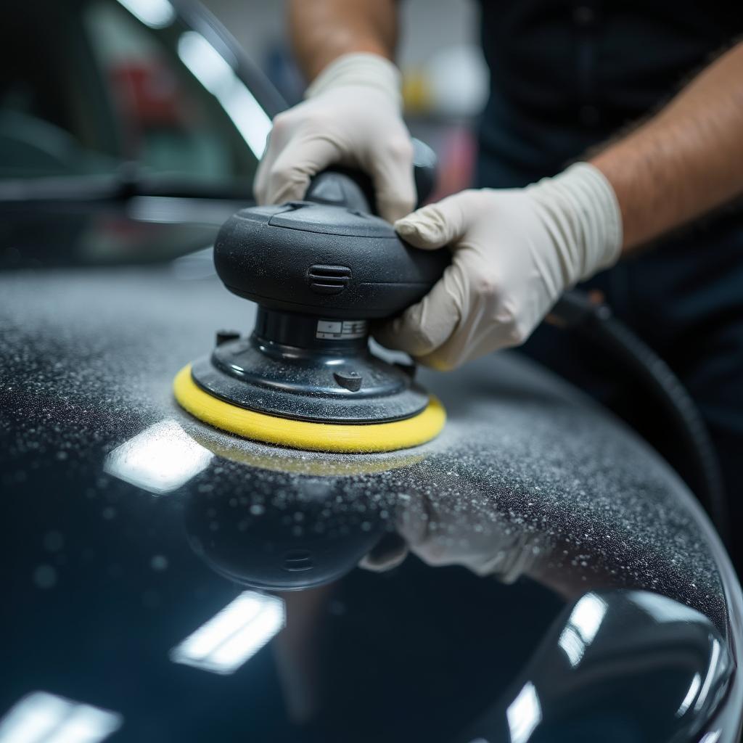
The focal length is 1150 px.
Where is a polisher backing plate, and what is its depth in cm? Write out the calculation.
Location: (305, 429)
Edges: (180, 404), (436, 435)
Size in pixels = √((436 − 180)² + (435 − 404)²) = 258 px
Physical size ≈ 13.3 cm
Distance from the camera = focal length × physical size ÷ size in pixels = 1150 × 13.3 ÷ 258 = 59.3 cm
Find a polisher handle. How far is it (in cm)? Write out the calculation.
Location: (328, 252)
Edges: (214, 260), (445, 249)
Size in pixels = √((445 − 214)² + (260 − 249)²) = 231 px
Physical size ≈ 12.3 cm
Distance from the camera = focal length × physical size ÷ size in pixels = 1150 × 12.3 ÷ 231 = 61.2 cm
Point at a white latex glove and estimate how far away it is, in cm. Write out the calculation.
Location: (504, 263)
Edges: (386, 345), (609, 185)
Size in pixels = √((609 − 386)² + (345 − 185)²) = 274 px
Physical size ≈ 16.8 cm
Distance from the camera = focal length × physical size ÷ size in pixels = 1150 × 16.8 ÷ 274 = 70.5 cm
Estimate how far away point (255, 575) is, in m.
0.491
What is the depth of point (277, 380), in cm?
60.7
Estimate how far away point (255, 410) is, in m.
0.594
